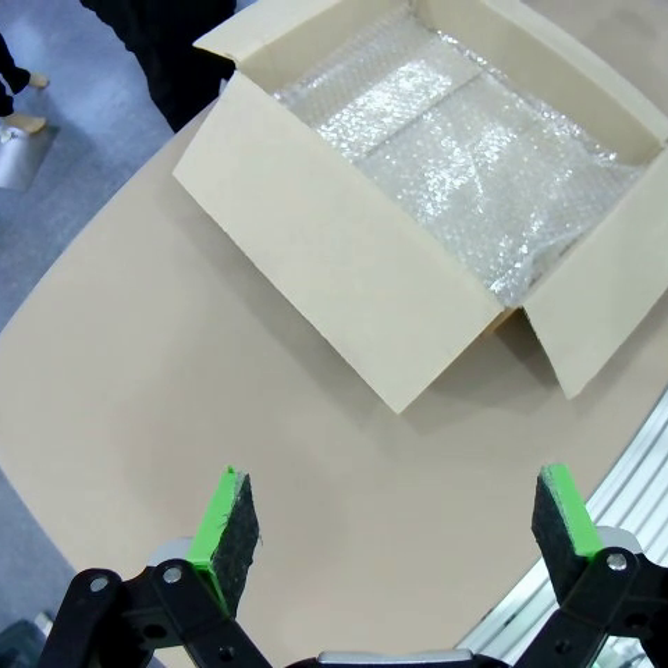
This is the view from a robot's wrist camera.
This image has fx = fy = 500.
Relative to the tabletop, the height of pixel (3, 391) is 0 mm.
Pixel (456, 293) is 94 mm above the tabletop.
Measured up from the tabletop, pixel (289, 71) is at 43 mm.
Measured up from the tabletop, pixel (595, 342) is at 54 mm.
